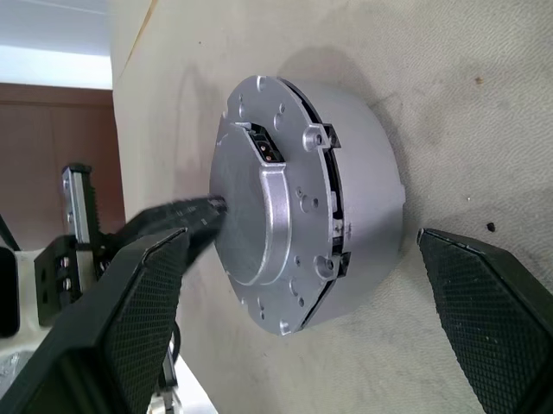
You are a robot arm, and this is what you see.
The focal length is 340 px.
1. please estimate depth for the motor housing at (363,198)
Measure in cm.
It's about 9.6 centimetres away.
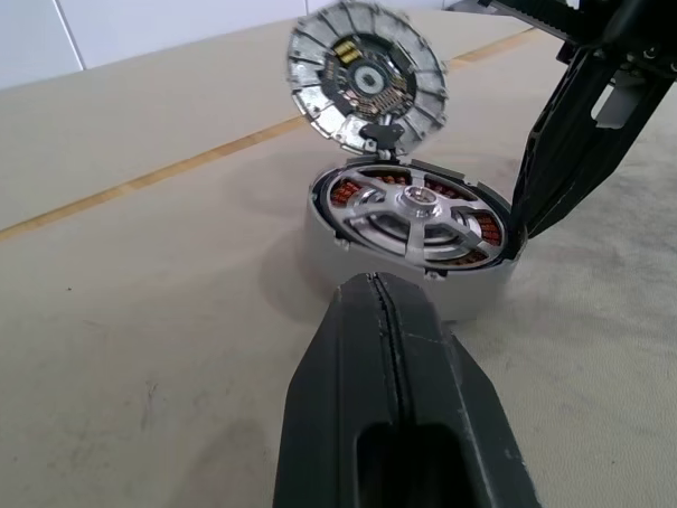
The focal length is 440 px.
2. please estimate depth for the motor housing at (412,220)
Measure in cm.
It's about 17.4 centimetres away.
